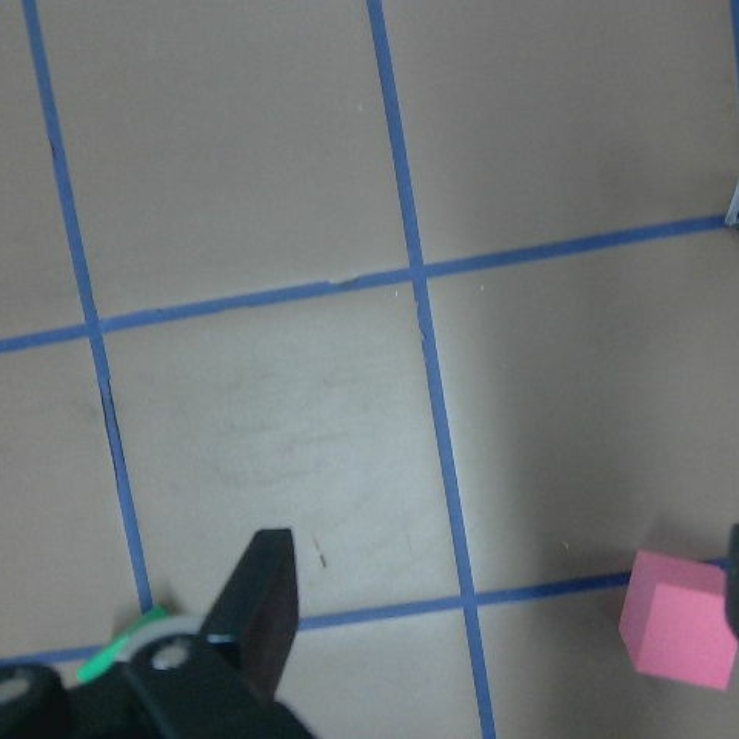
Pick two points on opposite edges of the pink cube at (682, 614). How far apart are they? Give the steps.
Real span ≈ 7.9 cm
Edge pixels: (669, 677), (694, 563)
Span in the image = √((694 − 669)² + (677 − 563)²) = 117 px
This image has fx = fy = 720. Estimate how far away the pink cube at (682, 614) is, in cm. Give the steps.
Distance from the camera = focal length × real span / span in the image = 720 × 7.9 / 117 = 48.6 cm
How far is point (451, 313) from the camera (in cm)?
50.5
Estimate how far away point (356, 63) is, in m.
0.491
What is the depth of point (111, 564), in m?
0.532
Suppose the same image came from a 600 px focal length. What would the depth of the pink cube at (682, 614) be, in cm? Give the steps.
Distance from the camera = focal length × real span / span in the image = 600 × 7.9 / 117 = 40.5 cm
